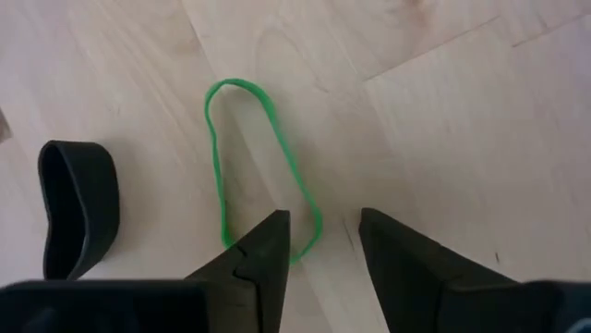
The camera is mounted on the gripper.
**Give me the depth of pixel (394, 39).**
about 91 millimetres

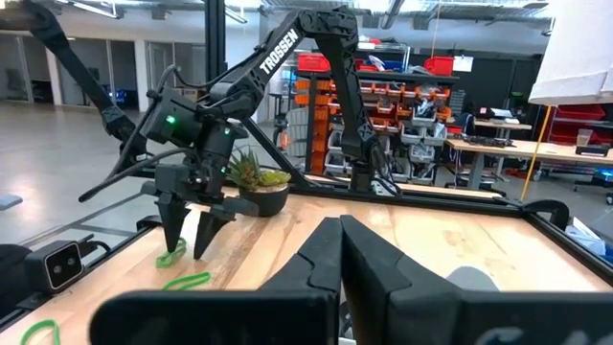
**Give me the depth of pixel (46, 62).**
about 4898 millimetres

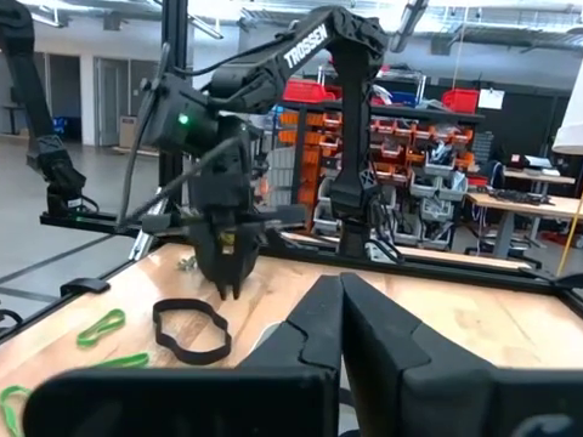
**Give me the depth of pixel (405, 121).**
about 2180 millimetres

